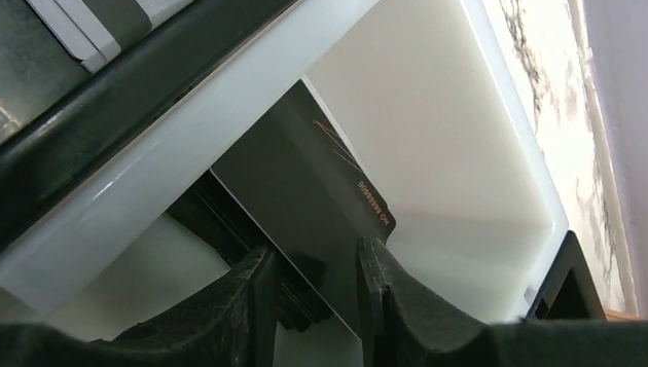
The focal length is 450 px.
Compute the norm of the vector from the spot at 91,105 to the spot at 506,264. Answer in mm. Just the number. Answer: 132
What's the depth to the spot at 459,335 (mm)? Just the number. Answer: 70
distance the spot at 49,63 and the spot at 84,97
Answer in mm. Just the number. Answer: 78
